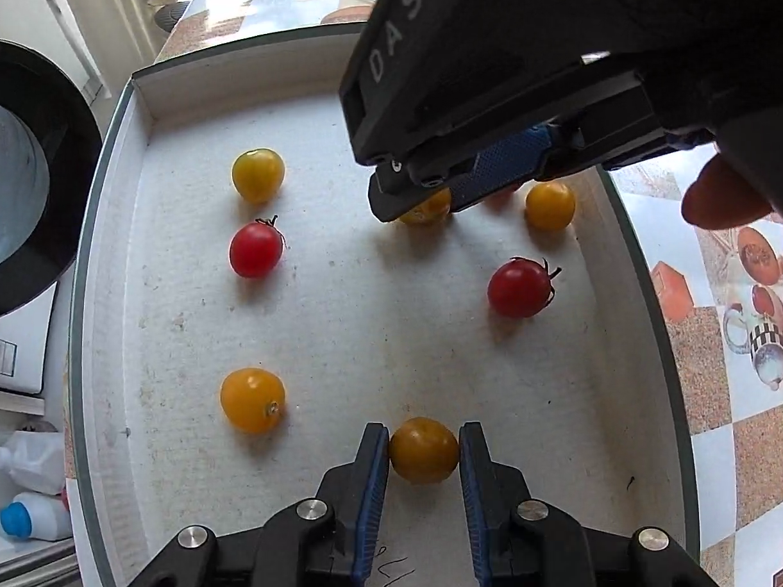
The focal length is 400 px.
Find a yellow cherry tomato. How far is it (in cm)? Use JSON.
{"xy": [252, 396], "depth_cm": 11.6}
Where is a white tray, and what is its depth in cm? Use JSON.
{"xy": [373, 321], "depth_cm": 14.3}
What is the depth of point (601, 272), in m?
0.154
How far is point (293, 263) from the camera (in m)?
0.145
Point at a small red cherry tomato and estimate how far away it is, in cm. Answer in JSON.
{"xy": [522, 284], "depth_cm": 13.4}
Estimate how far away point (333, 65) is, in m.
0.164
